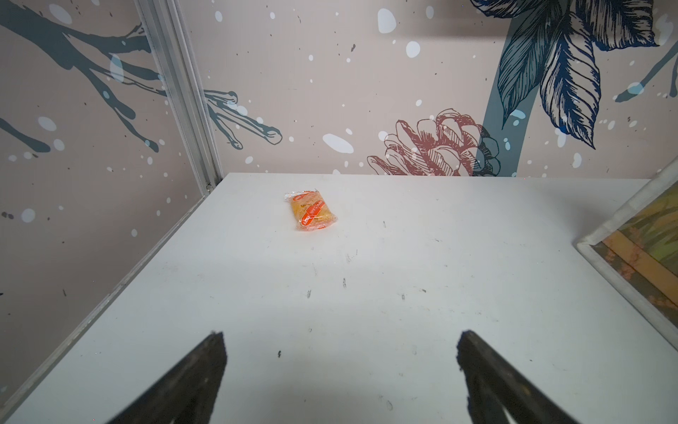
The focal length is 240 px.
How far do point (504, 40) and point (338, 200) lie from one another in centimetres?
37.3

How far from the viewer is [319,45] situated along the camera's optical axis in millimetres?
403

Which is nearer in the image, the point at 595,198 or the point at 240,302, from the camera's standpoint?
the point at 240,302

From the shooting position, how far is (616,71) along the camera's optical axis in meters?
0.412

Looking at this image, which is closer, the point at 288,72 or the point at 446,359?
the point at 446,359

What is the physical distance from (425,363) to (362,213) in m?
0.207

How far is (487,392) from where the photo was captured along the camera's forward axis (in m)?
0.079

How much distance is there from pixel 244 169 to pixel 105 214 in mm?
243

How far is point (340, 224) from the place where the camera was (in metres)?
0.346

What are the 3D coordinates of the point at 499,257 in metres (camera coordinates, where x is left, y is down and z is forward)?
(-0.199, 0.058, 0.291)

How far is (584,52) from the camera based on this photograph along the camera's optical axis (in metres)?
0.401

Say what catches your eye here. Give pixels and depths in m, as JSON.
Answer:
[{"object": "orange snack packet", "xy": [311, 212], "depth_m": 0.336}]

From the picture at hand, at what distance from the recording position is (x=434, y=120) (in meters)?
0.457

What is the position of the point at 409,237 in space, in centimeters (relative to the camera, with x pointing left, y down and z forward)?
(-9.8, 3.8, 32.2)

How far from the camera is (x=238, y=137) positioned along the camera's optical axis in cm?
47.8

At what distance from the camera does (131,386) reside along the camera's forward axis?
18.4cm

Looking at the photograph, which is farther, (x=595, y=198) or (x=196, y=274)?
(x=595, y=198)

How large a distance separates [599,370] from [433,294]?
131 millimetres
